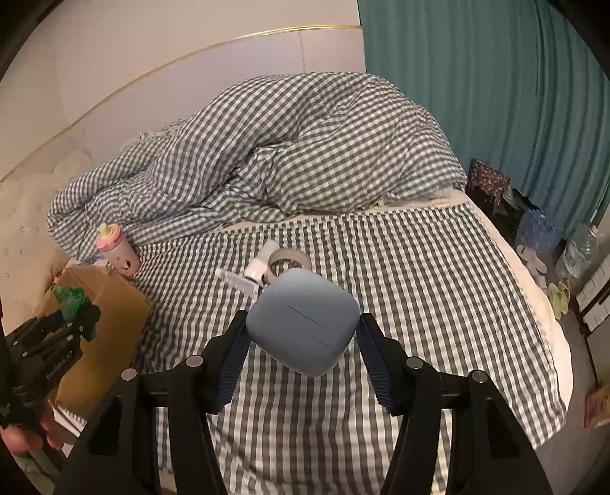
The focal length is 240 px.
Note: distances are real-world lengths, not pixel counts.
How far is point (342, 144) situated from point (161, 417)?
2.018 feet

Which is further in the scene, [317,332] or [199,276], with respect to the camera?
[199,276]

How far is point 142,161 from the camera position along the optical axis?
0.552 m

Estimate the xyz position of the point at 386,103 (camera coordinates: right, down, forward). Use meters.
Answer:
(0.194, -0.366, 0.456)

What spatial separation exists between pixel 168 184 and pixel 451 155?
2.415 feet

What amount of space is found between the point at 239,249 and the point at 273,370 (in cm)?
28.7

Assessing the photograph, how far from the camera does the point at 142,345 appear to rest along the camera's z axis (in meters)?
0.351

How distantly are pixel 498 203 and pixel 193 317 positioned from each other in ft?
6.430

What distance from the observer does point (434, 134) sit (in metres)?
0.482

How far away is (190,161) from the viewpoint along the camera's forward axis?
1.505 ft

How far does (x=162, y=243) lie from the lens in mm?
575

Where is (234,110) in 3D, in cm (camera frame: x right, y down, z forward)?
(-15.0, -30.4, 41.1)

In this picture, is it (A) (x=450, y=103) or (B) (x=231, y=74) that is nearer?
(B) (x=231, y=74)

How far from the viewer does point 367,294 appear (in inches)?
15.52

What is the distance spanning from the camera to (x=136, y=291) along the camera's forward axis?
348mm

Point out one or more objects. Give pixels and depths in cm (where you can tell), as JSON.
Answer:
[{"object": "tape roll", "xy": [291, 257], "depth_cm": 46.2}, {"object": "rounded blue case", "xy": [300, 324], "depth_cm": 11.3}, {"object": "teal curtain", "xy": [495, 95]}, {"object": "white tube", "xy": [263, 261], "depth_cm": 44.1}]

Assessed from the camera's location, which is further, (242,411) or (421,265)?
(421,265)

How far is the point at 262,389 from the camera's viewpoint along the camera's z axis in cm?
29.9
